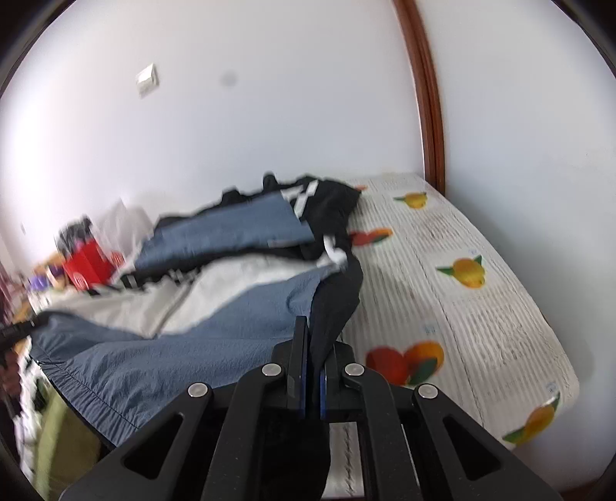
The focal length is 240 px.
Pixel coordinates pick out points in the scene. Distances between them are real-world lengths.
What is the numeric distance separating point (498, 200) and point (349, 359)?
1.481ft

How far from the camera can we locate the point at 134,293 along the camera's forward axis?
38.0cm

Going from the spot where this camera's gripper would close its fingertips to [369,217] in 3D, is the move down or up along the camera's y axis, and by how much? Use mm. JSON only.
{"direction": "up", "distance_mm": 122}

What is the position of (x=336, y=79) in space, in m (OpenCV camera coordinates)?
(0.061, -0.459, 0.477)

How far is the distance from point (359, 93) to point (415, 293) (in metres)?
0.52

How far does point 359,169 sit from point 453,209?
0.30m

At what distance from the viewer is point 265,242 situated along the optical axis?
0.37m

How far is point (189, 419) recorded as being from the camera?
1.98 inches

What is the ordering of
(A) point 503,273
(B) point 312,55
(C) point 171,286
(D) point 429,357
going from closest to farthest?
(D) point 429,357 < (A) point 503,273 < (C) point 171,286 < (B) point 312,55

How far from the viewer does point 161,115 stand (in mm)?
520

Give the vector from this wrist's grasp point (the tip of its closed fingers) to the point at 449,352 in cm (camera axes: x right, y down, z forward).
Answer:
(14.3, 6.0, 7.6)

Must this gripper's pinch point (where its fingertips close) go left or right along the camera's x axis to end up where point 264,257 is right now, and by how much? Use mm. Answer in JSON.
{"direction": "left", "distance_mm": 80}

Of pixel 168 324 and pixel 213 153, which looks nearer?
pixel 168 324

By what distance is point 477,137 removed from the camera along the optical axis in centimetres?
34.8

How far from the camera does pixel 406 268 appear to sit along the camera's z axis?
32.8cm

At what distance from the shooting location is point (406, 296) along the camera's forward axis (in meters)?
0.29

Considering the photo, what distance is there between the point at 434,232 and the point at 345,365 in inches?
14.60

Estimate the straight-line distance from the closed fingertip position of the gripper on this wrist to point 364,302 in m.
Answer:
0.18

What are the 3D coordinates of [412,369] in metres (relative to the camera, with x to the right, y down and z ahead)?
(0.100, 0.109, 0.203)

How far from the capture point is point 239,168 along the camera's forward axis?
0.64 metres

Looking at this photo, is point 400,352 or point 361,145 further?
point 361,145

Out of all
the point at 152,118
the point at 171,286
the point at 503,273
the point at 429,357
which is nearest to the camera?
the point at 429,357

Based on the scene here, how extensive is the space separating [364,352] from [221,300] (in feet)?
0.71

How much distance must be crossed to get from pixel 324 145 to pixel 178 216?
0.46 metres

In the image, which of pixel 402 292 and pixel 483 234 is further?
pixel 483 234

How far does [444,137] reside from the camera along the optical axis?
0.49 m

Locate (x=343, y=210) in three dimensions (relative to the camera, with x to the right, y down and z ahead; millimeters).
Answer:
(58, -92, 434)
